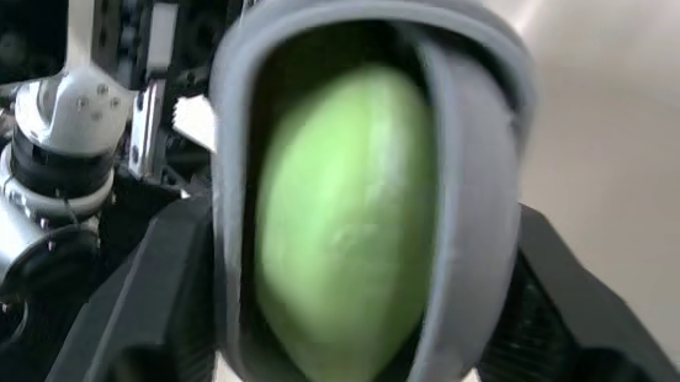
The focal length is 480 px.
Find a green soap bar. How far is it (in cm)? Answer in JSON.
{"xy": [346, 226], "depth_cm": 5.7}
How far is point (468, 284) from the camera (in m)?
0.059
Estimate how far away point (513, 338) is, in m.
0.066
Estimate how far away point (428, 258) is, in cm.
6.1
